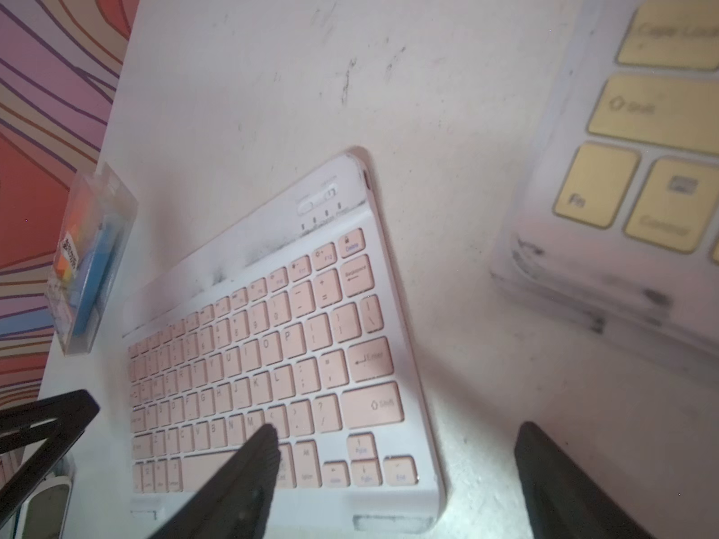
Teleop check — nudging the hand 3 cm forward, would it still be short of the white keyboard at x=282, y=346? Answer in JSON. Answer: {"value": true}
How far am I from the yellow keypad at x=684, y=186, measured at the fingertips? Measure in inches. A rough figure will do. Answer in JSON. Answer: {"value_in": 4}
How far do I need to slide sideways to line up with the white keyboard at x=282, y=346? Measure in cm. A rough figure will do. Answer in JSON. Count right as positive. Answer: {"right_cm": -6}
